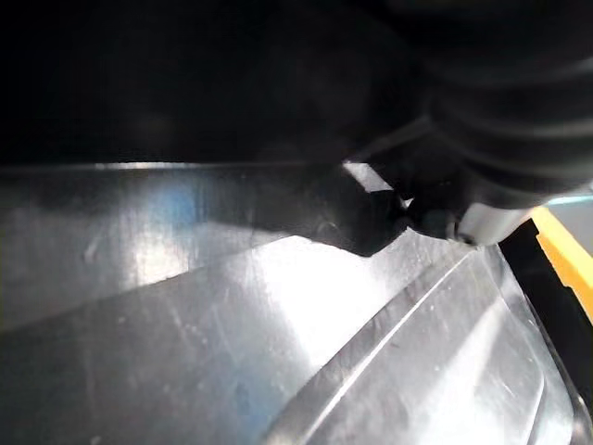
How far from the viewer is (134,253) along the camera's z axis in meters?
0.06

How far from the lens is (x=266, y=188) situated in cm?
8.4

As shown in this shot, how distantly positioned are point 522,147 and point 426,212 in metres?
0.05

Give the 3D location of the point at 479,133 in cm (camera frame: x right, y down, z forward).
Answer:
(4.0, -2.3, 6.5)

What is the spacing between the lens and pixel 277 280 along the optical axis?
81 millimetres

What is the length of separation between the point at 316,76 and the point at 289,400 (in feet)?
0.26

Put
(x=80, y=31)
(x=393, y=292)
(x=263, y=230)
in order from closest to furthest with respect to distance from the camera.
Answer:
(x=80, y=31) < (x=263, y=230) < (x=393, y=292)

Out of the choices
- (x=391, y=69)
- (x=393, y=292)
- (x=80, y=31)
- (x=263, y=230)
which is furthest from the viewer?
(x=393, y=292)

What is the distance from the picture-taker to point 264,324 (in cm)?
7.5

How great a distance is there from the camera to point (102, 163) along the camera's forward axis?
0.06 m

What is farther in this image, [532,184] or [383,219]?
[383,219]

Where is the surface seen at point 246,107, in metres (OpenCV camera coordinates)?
(-0.013, -0.027, 0.061)

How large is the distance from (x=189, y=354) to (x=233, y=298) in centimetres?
1.6

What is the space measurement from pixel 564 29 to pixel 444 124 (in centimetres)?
2.8

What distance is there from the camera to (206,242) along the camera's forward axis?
0.07 metres

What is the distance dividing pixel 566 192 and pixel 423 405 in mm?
83

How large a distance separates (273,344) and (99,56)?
0.07 m

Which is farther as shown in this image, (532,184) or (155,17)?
(532,184)

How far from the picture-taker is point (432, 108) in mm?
68

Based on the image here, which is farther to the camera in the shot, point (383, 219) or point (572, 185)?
point (383, 219)

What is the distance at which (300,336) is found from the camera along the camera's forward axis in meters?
0.08

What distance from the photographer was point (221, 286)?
7.0 centimetres

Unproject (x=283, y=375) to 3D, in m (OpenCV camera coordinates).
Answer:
(-0.006, 0.038, 0.075)
